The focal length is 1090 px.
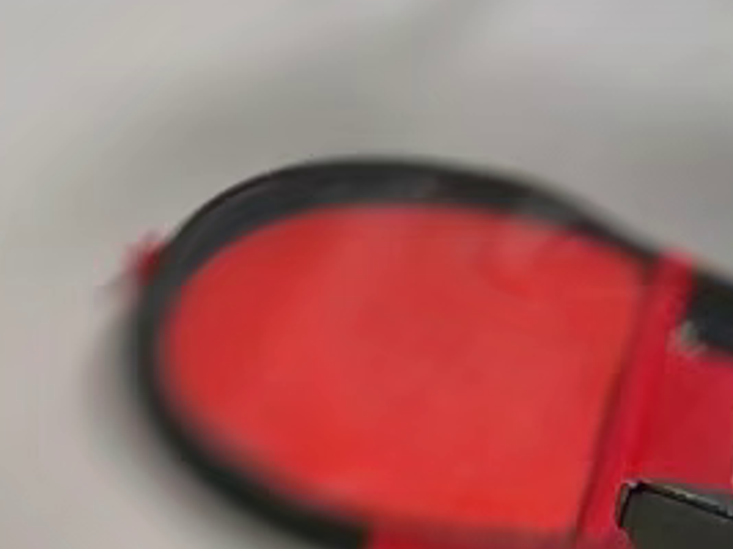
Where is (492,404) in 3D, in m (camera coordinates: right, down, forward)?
(0.035, 0.038, 0.317)

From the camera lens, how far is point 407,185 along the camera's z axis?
1.283 ft

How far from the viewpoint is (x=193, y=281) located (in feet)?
1.115

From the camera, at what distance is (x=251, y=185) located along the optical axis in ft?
1.255

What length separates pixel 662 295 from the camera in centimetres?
35.5

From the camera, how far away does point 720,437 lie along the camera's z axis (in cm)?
31.1

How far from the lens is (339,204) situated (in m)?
0.380

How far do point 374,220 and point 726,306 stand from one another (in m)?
0.112

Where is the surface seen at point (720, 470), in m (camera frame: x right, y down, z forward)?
(0.094, 0.053, 0.303)

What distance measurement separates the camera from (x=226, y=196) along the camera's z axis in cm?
37.6

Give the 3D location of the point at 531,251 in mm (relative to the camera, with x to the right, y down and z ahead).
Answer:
(52, -6, 369)

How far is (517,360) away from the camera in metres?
0.332

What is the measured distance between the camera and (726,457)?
1.006 ft
